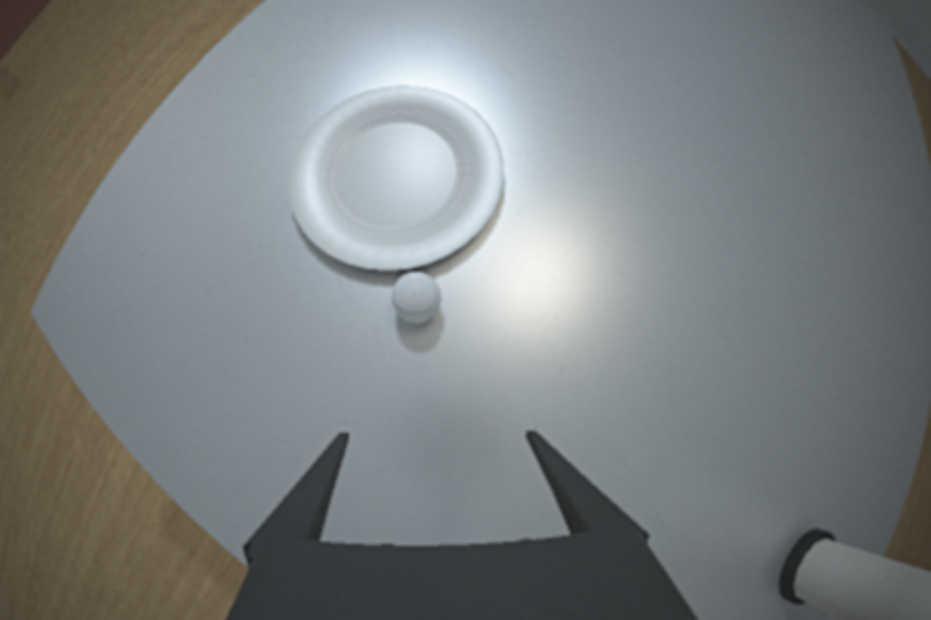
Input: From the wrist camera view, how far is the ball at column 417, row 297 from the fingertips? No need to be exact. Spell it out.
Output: Fourteen centimetres.
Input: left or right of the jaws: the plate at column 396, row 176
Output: Left.
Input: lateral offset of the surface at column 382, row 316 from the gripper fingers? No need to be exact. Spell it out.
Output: Four centimetres left.
